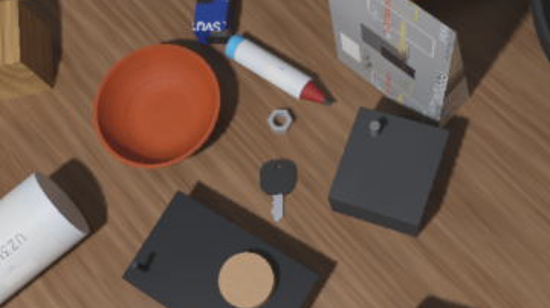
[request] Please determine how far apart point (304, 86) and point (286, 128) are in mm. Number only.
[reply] 34
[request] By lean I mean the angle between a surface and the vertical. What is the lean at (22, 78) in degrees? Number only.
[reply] 0
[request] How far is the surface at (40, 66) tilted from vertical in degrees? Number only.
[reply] 0
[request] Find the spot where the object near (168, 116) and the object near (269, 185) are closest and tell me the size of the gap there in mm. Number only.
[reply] 45
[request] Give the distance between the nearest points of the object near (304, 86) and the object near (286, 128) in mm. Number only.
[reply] 12
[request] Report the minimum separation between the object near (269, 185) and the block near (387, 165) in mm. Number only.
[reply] 31
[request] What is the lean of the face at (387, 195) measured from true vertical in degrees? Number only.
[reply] 90
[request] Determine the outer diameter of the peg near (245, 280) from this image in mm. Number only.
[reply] 37
